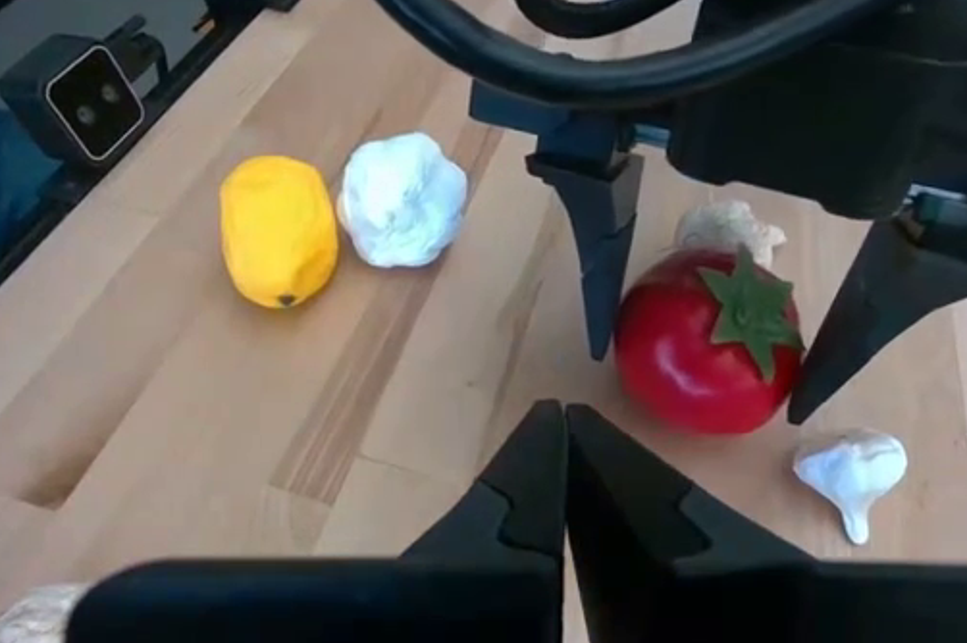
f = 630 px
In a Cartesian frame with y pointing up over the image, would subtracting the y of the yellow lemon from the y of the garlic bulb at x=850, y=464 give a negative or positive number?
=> negative
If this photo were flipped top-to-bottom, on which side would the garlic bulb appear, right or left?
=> right
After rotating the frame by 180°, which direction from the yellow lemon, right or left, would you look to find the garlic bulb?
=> left
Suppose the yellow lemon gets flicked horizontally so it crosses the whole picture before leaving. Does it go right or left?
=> right
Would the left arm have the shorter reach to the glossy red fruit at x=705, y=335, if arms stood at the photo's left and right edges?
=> no
